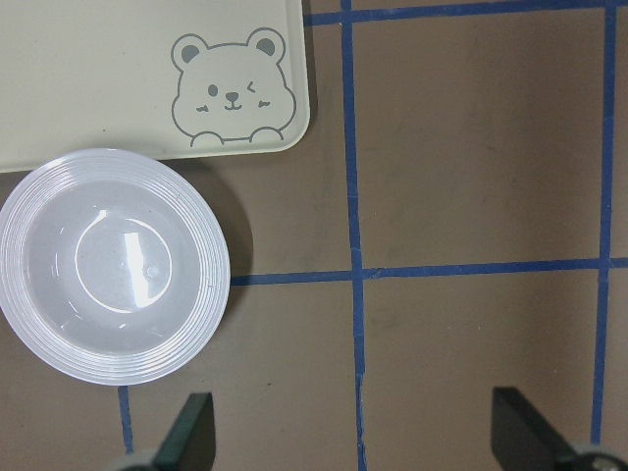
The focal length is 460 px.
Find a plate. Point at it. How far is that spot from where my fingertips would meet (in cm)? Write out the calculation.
Where the fingertips would meet: at (349, 399), depth ≈ 16.0 cm
Plate: at (114, 264), depth ≈ 44.6 cm
Forward = object depth − fingertip depth = 44.6 − 16.0 = 28.6 cm
Right of the fingertips ≈ -20.9 cm
Down from the fingertips ≈ -2.9 cm
Distance = √(forward² + right² + down²) = √(28.6² + (-20.9)² + (-2.9)²) = 35.5 cm
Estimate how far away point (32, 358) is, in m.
0.471
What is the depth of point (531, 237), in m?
0.434
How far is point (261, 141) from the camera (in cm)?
42.6
